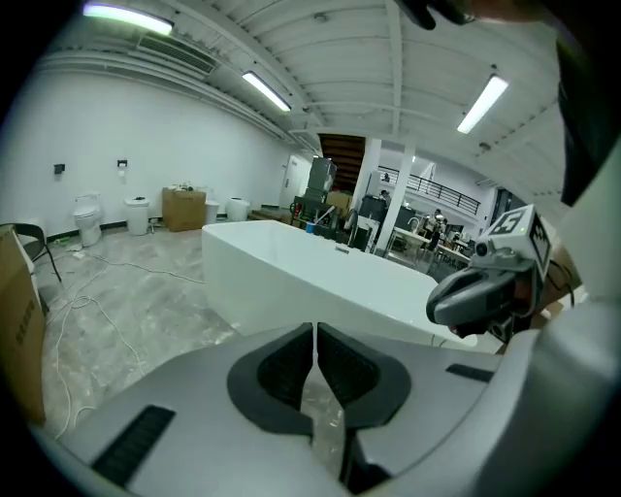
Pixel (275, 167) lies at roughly 14.0 feet from the camera.
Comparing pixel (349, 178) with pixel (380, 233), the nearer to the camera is pixel (380, 233).
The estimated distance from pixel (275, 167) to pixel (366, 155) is 9.1 feet.
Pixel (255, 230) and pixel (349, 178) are 14.0 feet apart.
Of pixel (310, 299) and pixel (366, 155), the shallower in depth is pixel (310, 299).
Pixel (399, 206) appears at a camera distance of 8.8 feet.
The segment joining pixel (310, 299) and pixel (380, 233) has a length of 9.5 feet.
